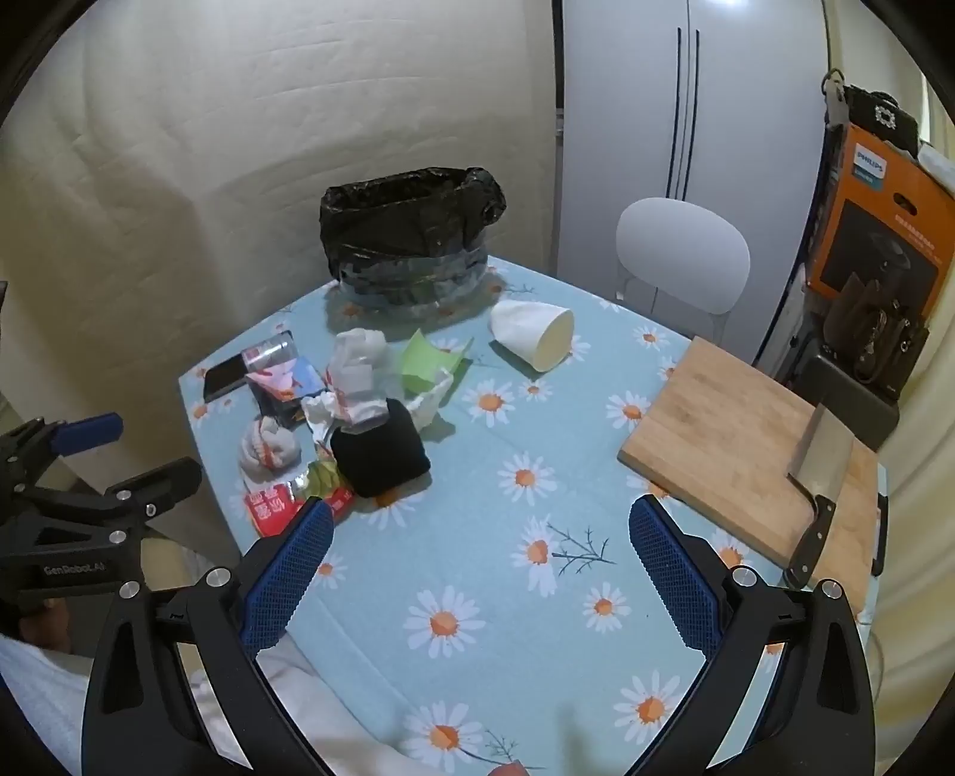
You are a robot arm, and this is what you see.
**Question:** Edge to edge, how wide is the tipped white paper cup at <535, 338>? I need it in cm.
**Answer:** approx. 10.2 cm

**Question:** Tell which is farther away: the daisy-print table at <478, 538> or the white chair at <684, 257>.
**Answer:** the white chair

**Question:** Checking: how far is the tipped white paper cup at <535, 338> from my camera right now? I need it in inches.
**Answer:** approx. 16.1 in

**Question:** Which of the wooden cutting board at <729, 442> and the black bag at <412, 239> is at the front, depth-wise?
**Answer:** the wooden cutting board

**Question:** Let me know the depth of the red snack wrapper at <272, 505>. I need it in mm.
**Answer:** approx. 311 mm

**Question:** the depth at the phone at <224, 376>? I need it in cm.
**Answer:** approx. 46.2 cm

